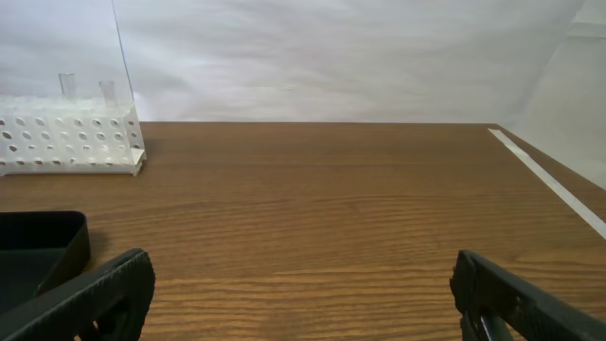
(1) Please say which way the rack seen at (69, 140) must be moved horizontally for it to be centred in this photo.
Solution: right
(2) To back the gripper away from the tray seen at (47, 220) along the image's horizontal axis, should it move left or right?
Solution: right
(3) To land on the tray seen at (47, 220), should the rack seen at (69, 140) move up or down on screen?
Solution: down
